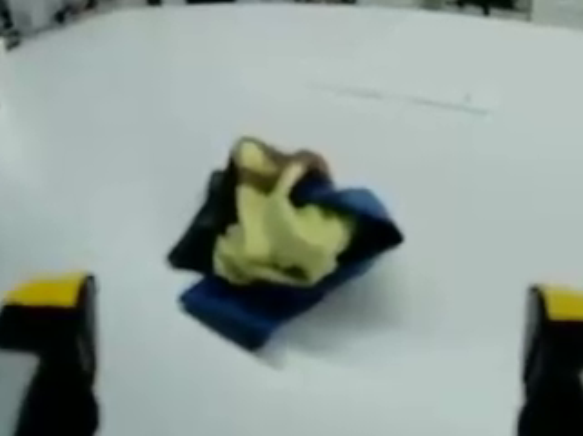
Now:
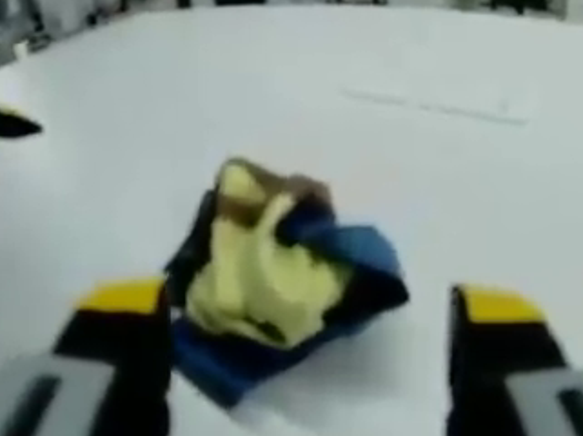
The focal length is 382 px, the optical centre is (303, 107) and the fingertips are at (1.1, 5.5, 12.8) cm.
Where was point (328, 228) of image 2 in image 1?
[333, 190]
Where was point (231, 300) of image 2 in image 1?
[259, 251]
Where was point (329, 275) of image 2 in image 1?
[339, 225]
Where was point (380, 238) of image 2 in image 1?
[373, 197]
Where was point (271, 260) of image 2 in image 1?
[292, 215]
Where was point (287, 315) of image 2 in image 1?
[310, 257]
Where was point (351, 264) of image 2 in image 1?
[355, 216]
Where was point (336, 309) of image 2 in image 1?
[346, 252]
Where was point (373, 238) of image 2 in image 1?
[368, 197]
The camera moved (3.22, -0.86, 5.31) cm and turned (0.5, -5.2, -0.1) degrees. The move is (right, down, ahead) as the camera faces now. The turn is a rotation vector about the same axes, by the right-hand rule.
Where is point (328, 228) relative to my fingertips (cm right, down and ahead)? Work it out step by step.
Same point in image 1: (333, 190)
Lens distortion: small
Corrected for the turn = (333, 190) rotated by (-0.5, 5.2, 0.1) degrees = (368, 195)
Parallax in x = 368 − 328 = 40 px
Pixels from centre = 368 − 303 = 65 px
Depth = (focal length × move right − pixels from centre × move ahead) / parallax = (382 × 3.22 − 65 × 5.31) / 40 = (1230.04 − 345.15) / 40 = 884.89 / 40 = 22.1 cm
Right of the camera ≈ 1.5 cm
Down from the camera ≈ 7.3 cm
From the fingertips = (right, down, depth) − fingertips = (1.5, 7.3, 22.1) − (1.1, 5.5, 12.8) = (0.4, 1.8, 9.3) cm
Between the fingers? no
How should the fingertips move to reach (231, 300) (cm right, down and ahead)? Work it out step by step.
Same point in image 1: (259, 251)
Lens distortion: too large to triangulate
Estimated depth ≈ 18.7 cm
Right of the camera ≈ -3.9 cm
Down from the camera ≈ 10.6 cm
From the fingertips = (right, down, depth) − fingertips = (-3.9, 10.6, 18.7) − (1.1, 5.5, 12.8) = (-5.0, 5.1, 5.9) cm
Between the fingers? no
